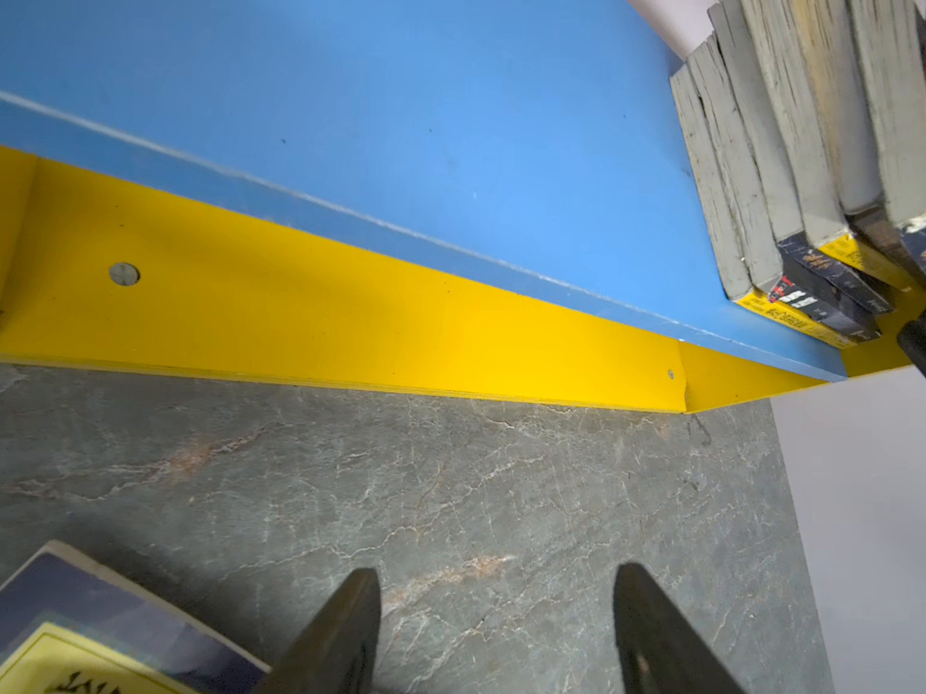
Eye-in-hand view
Describe the move, relative to the hand, that would put the fingertips at the blue board seen at (464,137). Use cm. 0.6 left; 8.8 up; 7.6 forward
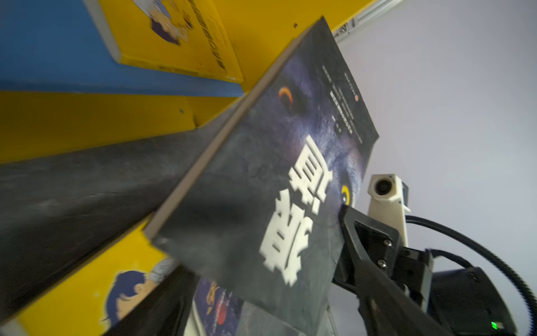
Describe the move, relative to the hand, that would put the fingertips at the yellow cartoon book seen at (165,35). Use cm. 11.6 left; 11.5 up; 19.1 forward
